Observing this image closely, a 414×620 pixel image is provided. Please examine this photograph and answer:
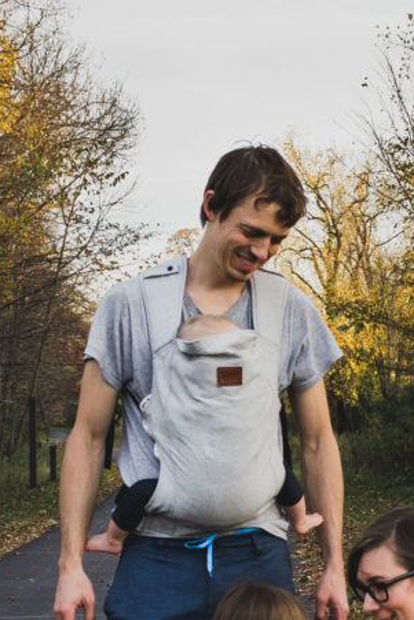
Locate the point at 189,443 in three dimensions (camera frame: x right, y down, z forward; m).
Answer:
(-0.05, 0.37, 3.42)

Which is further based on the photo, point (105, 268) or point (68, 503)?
point (105, 268)

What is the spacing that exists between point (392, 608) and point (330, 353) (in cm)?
90

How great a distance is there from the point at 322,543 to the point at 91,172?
25603 mm

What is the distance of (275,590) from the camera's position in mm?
3155

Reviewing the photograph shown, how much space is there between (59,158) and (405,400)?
9.10 meters

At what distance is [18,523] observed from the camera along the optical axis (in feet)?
72.1

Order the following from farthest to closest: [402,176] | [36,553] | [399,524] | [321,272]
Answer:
1. [321,272]
2. [402,176]
3. [36,553]
4. [399,524]

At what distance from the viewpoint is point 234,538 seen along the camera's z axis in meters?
3.54

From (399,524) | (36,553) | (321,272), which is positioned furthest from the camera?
(321,272)

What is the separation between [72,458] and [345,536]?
45.9 feet

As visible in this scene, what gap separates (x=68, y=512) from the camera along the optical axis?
3.58 metres

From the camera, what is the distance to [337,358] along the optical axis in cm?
379

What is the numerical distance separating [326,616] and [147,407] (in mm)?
857

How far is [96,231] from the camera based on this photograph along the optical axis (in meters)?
29.6

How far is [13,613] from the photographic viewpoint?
11786 mm

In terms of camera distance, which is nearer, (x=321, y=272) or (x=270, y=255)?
(x=270, y=255)

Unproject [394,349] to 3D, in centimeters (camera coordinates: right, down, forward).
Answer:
(396, 83, 2616)

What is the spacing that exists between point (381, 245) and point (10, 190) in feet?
68.3

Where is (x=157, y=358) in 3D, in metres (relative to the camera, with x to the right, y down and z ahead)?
(-0.14, 0.14, 3.50)

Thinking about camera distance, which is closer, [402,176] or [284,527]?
[284,527]

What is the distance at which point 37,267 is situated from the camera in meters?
29.6

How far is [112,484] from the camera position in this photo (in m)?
35.1
